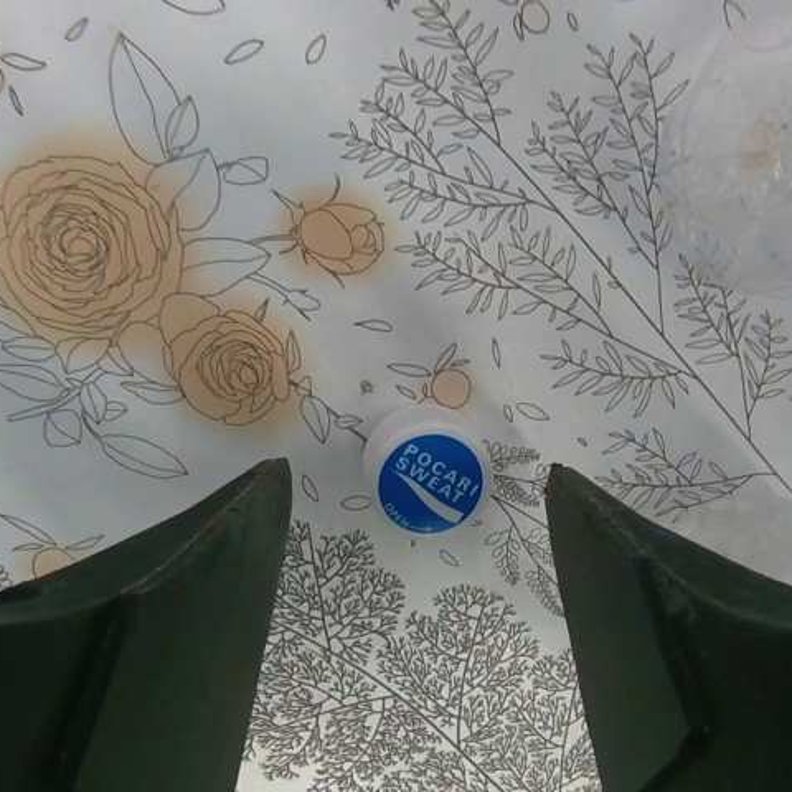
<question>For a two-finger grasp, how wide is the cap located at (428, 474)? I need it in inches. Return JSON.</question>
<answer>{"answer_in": 1}</answer>
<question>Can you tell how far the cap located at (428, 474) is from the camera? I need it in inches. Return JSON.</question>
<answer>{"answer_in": 6}</answer>
